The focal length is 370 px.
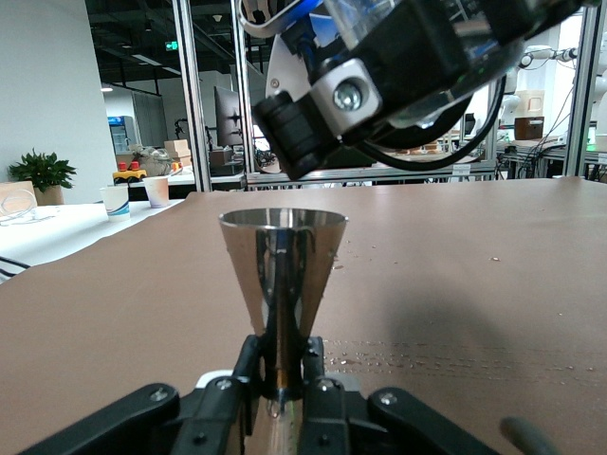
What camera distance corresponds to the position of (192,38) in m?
1.103

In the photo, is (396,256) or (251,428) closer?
(251,428)

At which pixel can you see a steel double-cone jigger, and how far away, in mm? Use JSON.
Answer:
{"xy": [284, 249], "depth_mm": 116}

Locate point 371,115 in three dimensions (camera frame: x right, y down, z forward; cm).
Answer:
(2.9, -5.3, 16.6)

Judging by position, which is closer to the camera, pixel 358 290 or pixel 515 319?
pixel 515 319

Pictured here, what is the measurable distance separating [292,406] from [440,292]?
1.002 ft

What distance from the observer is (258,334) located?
137 mm

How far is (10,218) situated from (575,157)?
1.687 metres

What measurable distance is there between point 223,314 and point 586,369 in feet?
1.032

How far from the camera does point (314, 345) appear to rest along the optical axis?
15.2 cm

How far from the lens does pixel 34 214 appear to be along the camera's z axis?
1.093 m

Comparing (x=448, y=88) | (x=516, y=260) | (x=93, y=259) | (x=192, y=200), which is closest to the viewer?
(x=448, y=88)

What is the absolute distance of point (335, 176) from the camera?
1741 mm

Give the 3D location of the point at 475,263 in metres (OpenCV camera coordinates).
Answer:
(0.221, 0.042, 0.478)

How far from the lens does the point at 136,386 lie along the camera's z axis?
0.908ft

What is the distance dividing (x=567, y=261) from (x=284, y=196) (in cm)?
74.6

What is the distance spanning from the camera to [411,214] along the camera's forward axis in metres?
0.770

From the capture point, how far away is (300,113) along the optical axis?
0.179 m
